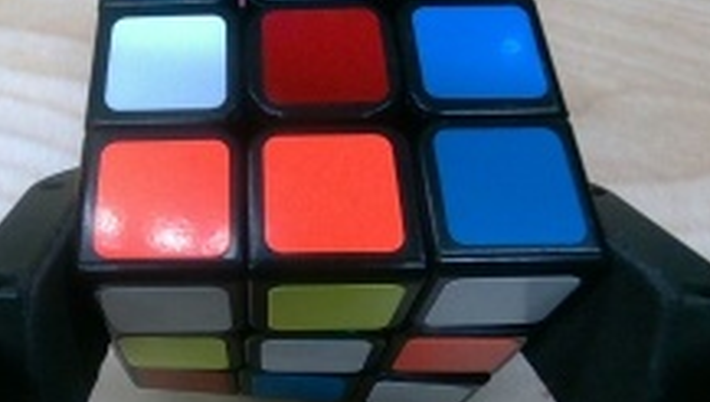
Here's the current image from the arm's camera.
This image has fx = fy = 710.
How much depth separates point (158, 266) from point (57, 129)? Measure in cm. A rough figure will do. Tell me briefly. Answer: Close to 9 cm.
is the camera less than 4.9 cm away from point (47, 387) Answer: no
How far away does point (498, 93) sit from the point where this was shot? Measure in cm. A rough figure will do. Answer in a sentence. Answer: That's 8 cm.
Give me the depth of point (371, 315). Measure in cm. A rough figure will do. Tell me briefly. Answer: About 8 cm from the camera.
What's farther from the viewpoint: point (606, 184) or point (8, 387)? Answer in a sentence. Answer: That's point (606, 184).
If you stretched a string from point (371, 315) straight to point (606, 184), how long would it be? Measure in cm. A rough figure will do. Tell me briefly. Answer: Just about 10 cm.
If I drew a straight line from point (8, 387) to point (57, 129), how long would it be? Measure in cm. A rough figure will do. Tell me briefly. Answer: Around 10 cm.
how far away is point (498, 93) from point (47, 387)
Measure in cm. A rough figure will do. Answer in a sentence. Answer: I'd say 5 cm.
